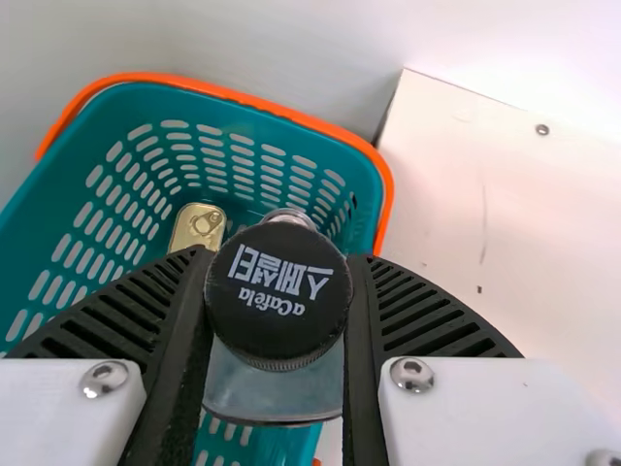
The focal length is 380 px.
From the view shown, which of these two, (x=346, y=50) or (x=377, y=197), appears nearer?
(x=377, y=197)

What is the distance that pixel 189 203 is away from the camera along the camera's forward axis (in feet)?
1.605

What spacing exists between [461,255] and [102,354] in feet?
1.114

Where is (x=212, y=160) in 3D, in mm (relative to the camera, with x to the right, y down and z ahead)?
(-110, -75, 427)

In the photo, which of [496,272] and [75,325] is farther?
[496,272]

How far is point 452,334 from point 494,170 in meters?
0.361

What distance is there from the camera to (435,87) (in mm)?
425

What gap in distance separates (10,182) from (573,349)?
57.8cm

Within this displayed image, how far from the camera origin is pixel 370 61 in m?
0.432

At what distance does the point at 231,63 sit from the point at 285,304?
1.559 feet

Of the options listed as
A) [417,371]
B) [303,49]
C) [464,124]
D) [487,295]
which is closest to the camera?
[417,371]

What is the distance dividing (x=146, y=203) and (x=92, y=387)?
0.389 metres

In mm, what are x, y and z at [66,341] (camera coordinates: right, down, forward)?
(-52, 24, 80)

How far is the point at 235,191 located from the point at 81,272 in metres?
0.193

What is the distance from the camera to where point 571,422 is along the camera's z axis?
0.058 metres

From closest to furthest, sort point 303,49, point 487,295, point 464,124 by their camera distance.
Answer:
point 487,295 → point 464,124 → point 303,49

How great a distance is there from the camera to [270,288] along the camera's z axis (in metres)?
0.101

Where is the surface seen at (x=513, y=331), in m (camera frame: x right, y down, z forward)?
(0.184, 0.095, 0.341)

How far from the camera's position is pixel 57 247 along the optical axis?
1.031 feet

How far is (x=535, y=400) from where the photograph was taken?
0.062m

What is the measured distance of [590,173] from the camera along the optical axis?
409mm

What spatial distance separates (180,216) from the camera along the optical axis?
437mm

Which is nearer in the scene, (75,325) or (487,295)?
(75,325)
